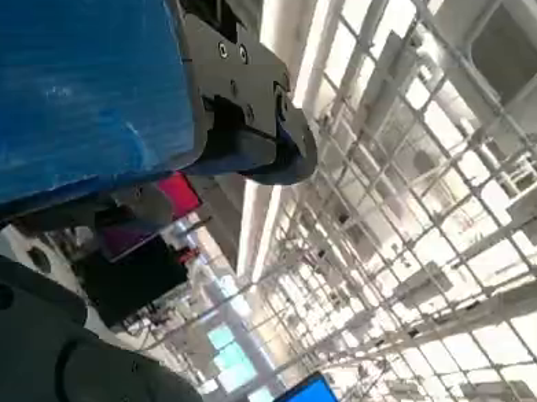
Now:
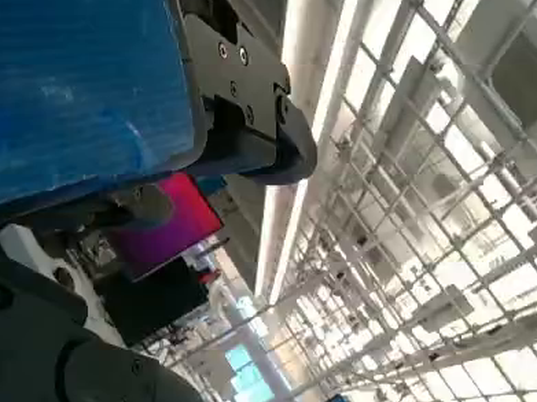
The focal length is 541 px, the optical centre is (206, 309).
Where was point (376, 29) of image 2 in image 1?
[356, 2]
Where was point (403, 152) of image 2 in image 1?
[382, 129]
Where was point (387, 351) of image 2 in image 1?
[368, 329]
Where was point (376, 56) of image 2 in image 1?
[357, 31]
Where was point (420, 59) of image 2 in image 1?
[400, 34]
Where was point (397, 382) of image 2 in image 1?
[378, 358]
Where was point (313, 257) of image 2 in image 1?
[295, 235]
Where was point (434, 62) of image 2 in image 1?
[414, 37]
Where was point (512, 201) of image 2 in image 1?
[491, 177]
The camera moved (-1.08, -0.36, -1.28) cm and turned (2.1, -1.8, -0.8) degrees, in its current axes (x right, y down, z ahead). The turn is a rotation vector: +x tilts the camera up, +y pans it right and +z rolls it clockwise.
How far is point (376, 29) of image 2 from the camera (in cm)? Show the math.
Same point in image 1: (356, 2)
Lens distortion: small
With the camera's turn undone = (356, 2) rotated by (-2.1, 1.8, 0.8) degrees = (375, 27)
Parallax in y = 27 - 29 = -2 px, too small to triangulate
Estimated depth ≈ 365.6 cm
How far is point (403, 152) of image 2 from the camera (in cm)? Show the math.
Same point in image 1: (382, 129)
Lens distortion: small
With the camera's turn undone = (382, 129) rotated by (-2.1, 1.8, 0.8) degrees = (401, 152)
Parallax in x = 401 - 403 = -2 px, too small to triangulate
Estimated depth ≈ 425.6 cm
